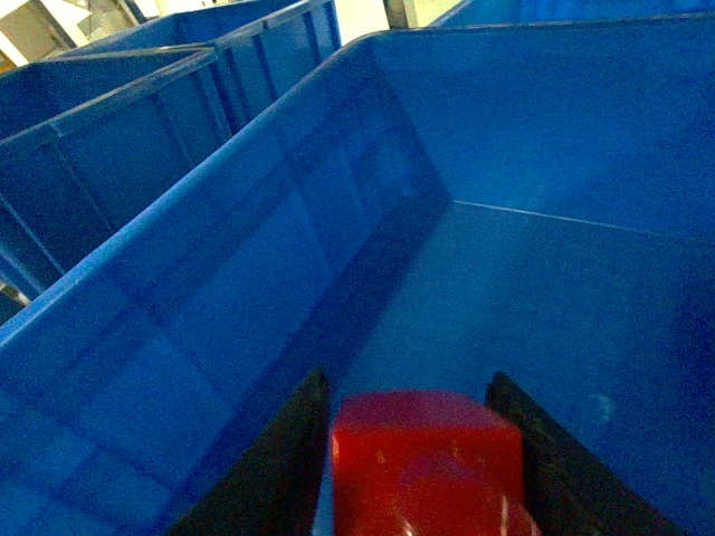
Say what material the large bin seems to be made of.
Plastic, it seems
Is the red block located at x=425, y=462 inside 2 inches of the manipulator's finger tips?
Yes.
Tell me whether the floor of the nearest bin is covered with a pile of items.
No, the visible floor of the bin looks bare.
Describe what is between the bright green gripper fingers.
The fingers are black, not green; a shiny red object is between them.
